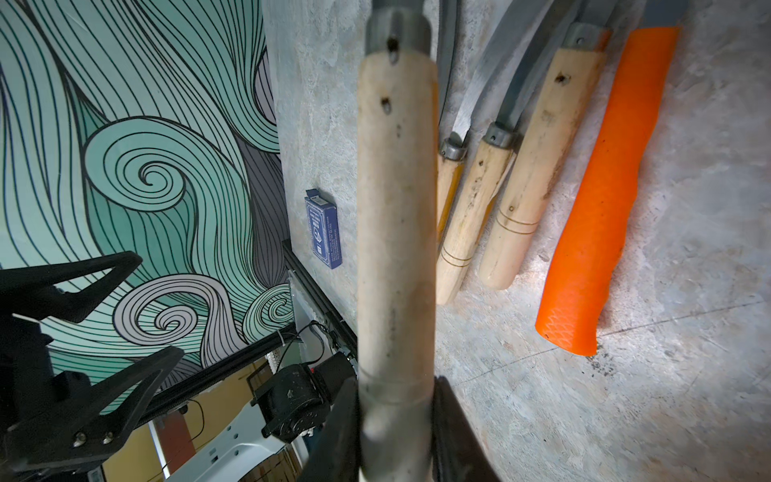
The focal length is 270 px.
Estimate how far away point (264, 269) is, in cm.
64.9
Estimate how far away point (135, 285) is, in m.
0.486
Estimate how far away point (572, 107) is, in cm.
12.2
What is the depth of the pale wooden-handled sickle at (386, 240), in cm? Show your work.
Physical span ≈ 2.0 cm
Edges: (357, 240), (437, 241)
Apparent span = √((437 - 357)² + (241 - 240)²) = 80 px
Distance = focal length · physical span / apparent span = 270 · 2.0 / 80 = 6.8 cm
